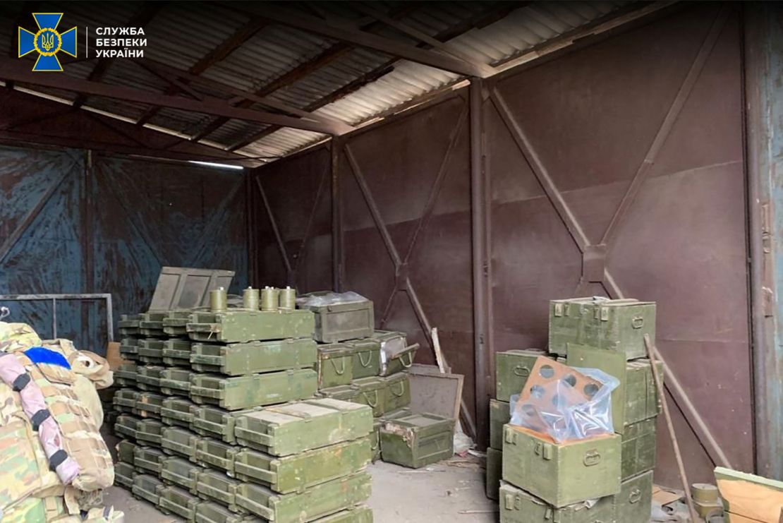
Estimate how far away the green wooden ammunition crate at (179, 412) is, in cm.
518.0
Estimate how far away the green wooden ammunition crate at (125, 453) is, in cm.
586.7
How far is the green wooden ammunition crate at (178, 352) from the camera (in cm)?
530.5
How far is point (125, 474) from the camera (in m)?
5.77
